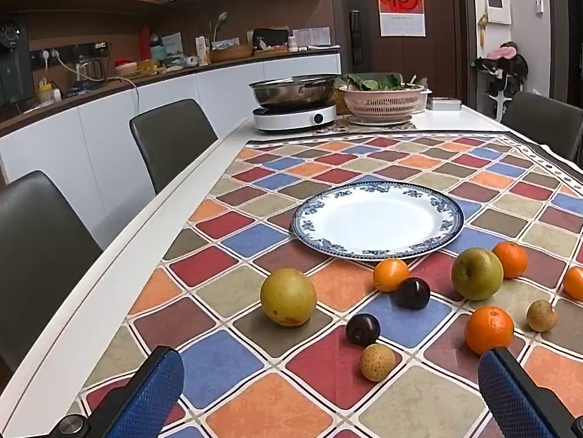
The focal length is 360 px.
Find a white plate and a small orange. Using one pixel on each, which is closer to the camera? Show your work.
White plate: pixel (378, 218), depth ~ 47.4 cm
Small orange: pixel (391, 273), depth ~ 33.0 cm
Comparison: 33.0 < 47.4
Closer to the camera: small orange
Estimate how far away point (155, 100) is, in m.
1.435
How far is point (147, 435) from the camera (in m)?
0.075
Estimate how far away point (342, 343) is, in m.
0.290
